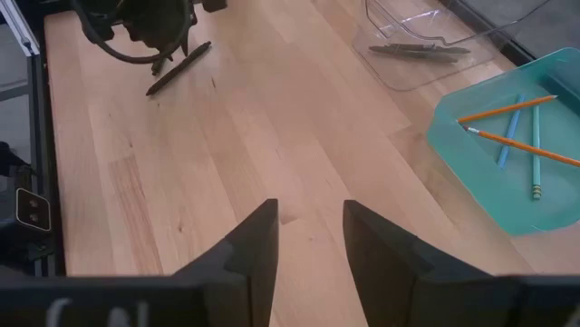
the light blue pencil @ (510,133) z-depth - 41.8 cm
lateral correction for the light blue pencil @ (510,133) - right by 30.4 cm
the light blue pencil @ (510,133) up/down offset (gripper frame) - down by 5.1 cm
